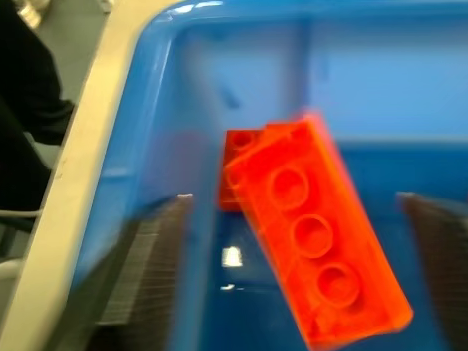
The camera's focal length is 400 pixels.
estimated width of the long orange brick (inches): 1.2
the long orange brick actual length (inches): 2.7
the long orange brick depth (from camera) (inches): 4.5
